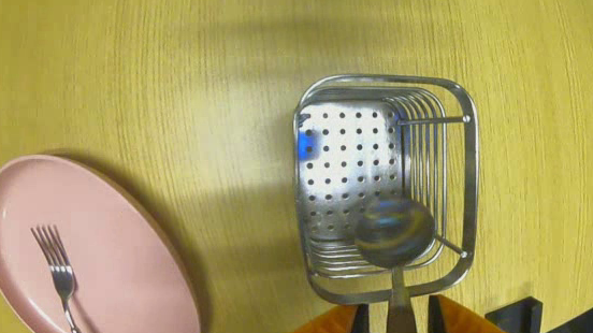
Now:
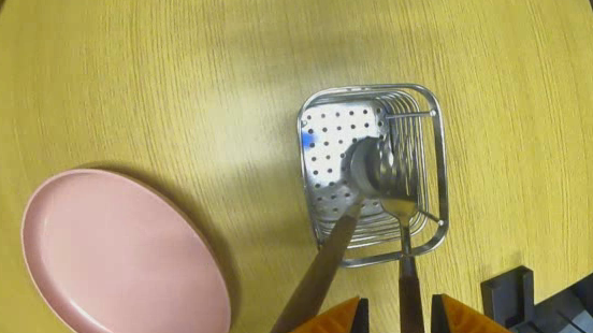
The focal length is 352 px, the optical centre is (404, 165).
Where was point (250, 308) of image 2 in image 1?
[222, 330]
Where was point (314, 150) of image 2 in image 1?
[311, 156]
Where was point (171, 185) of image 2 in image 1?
[139, 181]
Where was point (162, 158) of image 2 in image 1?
[133, 150]
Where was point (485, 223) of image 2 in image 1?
[496, 252]
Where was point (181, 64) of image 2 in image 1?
[168, 45]
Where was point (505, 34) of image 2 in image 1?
[533, 42]
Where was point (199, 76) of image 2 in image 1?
[186, 60]
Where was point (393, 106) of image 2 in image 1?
[409, 110]
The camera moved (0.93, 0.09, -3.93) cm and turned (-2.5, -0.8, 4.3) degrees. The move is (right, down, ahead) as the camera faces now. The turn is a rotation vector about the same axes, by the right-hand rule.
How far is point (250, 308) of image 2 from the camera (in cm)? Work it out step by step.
Match in image 1: (222, 330)
Lens distortion: too large to triangulate
Depth by eye: about 25.6 cm
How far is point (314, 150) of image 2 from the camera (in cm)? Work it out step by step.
Match in image 1: (311, 156)
Lens distortion: small
With the camera's turn undone = (311, 156) rotated by (2.5, 0.8, -4.3) degrees = (315, 147)
Disparity in y = 147 - 150 = -3 px, too small to triangulate
Depth by eye: about 25.6 cm
